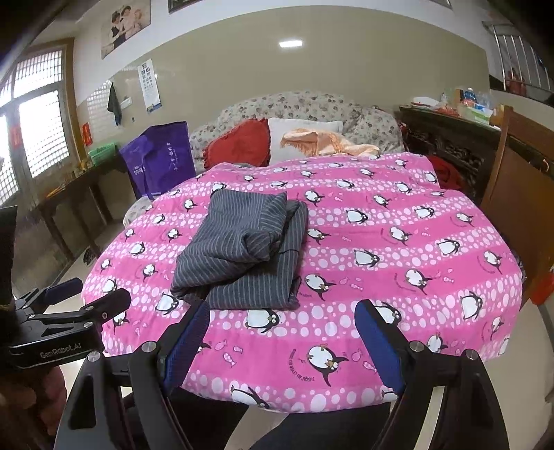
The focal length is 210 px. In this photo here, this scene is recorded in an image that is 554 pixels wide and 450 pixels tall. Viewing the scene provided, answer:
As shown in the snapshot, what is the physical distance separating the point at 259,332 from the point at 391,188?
1.760ft

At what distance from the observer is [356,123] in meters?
1.065

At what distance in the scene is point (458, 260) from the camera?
12.32 inches

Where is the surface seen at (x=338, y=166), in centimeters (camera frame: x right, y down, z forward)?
(20.4, -26.5, 67.5)

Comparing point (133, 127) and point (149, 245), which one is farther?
point (133, 127)

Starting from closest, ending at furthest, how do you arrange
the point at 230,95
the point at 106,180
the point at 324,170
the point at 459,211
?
the point at 459,211
the point at 324,170
the point at 230,95
the point at 106,180

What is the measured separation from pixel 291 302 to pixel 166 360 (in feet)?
0.840

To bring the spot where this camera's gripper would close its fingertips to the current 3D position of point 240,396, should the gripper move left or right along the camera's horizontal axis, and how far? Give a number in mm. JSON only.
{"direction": "left", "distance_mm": 50}

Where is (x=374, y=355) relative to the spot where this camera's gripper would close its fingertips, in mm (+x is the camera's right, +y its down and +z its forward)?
(44, 16, -45)

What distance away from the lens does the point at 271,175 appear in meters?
0.691

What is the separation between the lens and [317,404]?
20.1 cm

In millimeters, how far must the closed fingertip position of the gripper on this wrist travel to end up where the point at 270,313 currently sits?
205

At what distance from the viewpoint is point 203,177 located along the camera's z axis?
0.706 m

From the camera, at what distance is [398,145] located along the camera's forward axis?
3.464 feet

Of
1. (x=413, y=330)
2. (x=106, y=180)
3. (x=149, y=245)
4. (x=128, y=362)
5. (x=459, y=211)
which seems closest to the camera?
(x=128, y=362)

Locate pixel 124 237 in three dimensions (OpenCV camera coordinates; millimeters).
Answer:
(-497, -20, 557)

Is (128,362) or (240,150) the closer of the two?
(128,362)

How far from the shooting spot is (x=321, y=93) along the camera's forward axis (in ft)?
3.391

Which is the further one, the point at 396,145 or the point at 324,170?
the point at 396,145

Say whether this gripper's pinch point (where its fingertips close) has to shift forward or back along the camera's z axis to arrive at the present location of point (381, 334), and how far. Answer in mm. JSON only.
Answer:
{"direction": "back", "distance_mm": 47}

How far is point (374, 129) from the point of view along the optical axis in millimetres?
1036

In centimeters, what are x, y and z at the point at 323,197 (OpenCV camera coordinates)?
(11.9, -12.4, 55.3)

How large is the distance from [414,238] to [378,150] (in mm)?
605

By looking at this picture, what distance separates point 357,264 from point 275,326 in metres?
0.197

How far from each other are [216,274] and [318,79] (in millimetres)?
1511

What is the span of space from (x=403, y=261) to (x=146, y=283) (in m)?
0.545

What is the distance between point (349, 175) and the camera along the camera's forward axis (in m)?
0.618
